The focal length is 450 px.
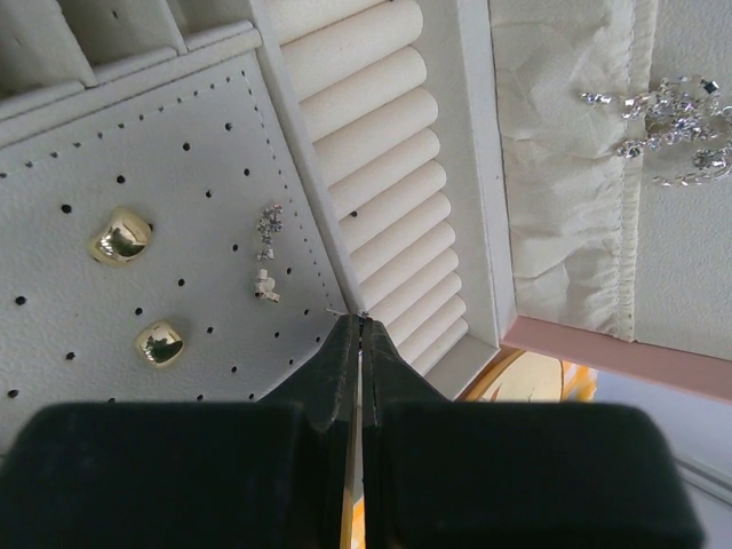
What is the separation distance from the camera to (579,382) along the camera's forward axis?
0.56 m

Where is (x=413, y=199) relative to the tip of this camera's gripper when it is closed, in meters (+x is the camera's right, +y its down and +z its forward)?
(0.020, -0.046, 0.020)

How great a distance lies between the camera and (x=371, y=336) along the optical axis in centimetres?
12.1

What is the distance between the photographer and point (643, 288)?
0.18 metres

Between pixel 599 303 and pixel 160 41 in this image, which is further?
pixel 599 303

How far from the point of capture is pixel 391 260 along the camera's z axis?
0.17 m

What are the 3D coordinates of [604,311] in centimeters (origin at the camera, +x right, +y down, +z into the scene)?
(10.4, 1.7, 19.5)

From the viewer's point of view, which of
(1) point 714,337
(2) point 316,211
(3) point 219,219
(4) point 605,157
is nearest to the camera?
(3) point 219,219

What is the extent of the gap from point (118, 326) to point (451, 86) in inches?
4.96

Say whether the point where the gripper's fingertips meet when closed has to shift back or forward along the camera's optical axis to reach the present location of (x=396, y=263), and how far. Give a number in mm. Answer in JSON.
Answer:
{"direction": "forward", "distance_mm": 25}

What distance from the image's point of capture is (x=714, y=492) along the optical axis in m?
0.60

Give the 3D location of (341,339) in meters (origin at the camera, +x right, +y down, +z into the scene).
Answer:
(-0.007, 0.017, 0.118)

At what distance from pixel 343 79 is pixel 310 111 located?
16 mm

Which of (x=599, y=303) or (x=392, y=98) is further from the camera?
(x=599, y=303)

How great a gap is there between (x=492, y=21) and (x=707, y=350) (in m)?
0.15

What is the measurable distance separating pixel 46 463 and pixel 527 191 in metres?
0.18

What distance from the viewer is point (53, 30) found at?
8.1 cm

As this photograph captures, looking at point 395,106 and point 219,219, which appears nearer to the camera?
point 219,219

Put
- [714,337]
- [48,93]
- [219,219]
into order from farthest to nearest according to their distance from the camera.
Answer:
1. [714,337]
2. [219,219]
3. [48,93]

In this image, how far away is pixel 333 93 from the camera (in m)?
0.13

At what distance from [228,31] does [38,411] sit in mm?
93

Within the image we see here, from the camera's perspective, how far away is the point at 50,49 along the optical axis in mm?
85

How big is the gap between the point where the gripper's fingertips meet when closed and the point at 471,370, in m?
0.08

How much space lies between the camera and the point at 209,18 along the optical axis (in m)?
0.11

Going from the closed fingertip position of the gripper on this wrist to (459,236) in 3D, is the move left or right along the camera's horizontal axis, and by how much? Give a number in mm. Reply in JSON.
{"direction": "right", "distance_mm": 42}

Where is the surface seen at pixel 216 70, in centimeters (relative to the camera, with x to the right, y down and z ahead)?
(-3.5, -4.7, 10.2)
